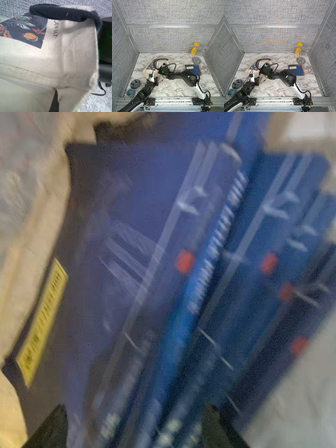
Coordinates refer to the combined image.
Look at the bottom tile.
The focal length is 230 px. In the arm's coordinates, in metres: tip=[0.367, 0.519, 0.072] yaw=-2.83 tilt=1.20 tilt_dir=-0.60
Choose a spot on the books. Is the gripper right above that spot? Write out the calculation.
Books: at (128, 240)
Where the gripper would land: (138, 422)
Error right in the picture ≈ 0.014 m (as if seen from straight overhead; perspective puts the point's pixel left of the landing spot)
Error up in the picture ≈ 0.069 m
Picture right, in the arm's axes = (cos(yaw), sin(yaw)) = (cos(-2.83), sin(-2.83)) = (-0.952, -0.307)
Picture up, in the arm's axes = (-sin(yaw), cos(yaw)) = (0.307, -0.952)
Move = error right × picture right + error up × picture up = 0.014 × (-0.952, -0.307) + 0.069 × (0.307, -0.952) = (0.008, -0.070) m
Goal = tip + move = (0.367, 0.519) + (0.008, -0.070) = (0.375, 0.449) m
Length of the move = √(0.008² + (-0.070)²) = 0.070 m
Lined up (within 0.02 m)? 0.070 ≥ 0.02, so no
